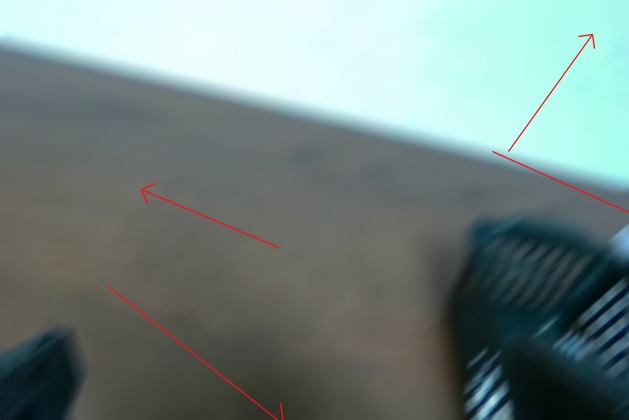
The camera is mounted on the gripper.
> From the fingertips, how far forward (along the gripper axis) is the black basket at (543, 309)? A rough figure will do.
24 cm along the approach axis.
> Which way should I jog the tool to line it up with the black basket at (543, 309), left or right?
From what I can see, right.
